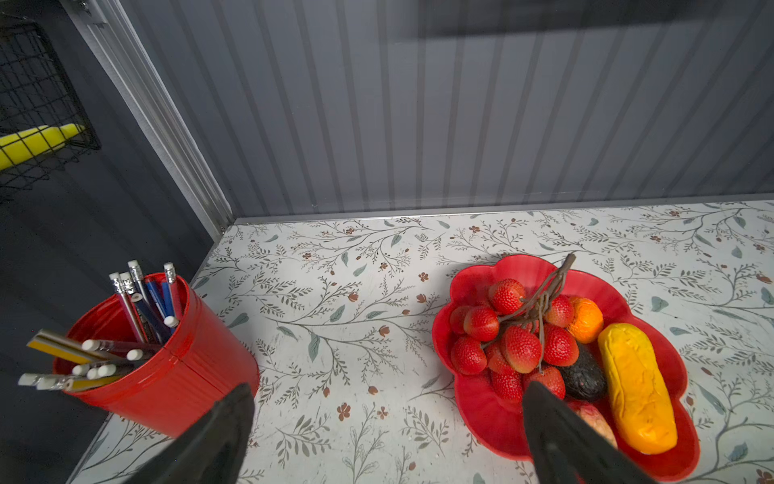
[request] Which way should the dark avocado slide to get farther from the centre of the photo, right or left?
[reply] Right
[request] If you stuck a marker halfway between the yellow-orange elongated fruit at pixel 641,404 and the red strawberry at pixel 469,358, which side of the marker would the yellow-orange elongated fruit at pixel 641,404 be on, right or left?
[reply] Right
[request] Pick the item nearer the photo's left edge: the red strawberry at pixel 469,358 or the yellow-orange elongated fruit at pixel 641,404?
[reply] The red strawberry
